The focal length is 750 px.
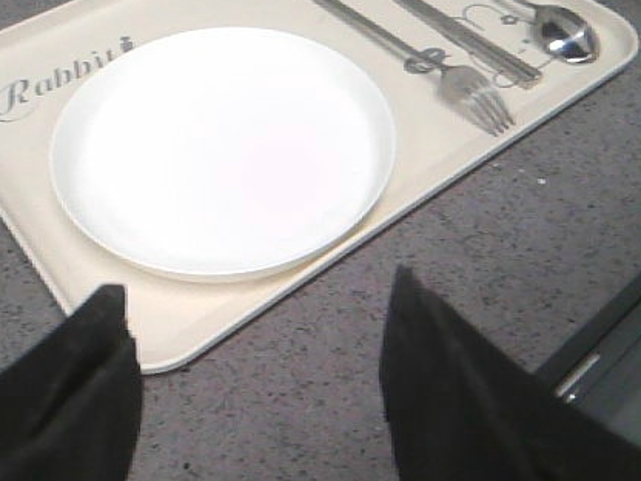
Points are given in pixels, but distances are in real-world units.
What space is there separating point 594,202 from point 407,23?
6.66 inches

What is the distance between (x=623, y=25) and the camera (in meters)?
0.476

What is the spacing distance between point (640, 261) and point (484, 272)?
7.5 centimetres

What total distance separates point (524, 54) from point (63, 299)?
30.7 centimetres

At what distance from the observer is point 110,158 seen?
404 millimetres

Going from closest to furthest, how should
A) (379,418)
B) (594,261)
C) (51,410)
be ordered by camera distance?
(51,410), (379,418), (594,261)

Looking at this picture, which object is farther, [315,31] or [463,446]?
[315,31]

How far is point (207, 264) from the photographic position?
0.363 m

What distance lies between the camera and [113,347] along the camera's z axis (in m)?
0.104

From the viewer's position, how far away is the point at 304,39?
0.446 meters

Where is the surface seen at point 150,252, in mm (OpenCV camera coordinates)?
(-83, 6, 367)

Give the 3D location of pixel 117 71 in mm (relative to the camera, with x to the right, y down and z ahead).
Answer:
(-118, -98, 427)

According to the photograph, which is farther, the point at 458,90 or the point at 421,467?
the point at 458,90

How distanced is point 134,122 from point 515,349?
234 millimetres

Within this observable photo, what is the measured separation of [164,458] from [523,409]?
25.3 centimetres

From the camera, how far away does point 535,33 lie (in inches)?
18.87

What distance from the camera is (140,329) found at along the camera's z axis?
0.347 metres

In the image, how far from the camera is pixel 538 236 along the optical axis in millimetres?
387

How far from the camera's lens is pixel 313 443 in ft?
1.051

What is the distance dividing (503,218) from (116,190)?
7.88 inches

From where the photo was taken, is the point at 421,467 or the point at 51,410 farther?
the point at 421,467

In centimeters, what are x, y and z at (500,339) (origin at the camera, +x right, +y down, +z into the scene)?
(8.0, 4.4, 35.1)

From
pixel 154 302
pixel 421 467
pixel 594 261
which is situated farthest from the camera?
pixel 594 261
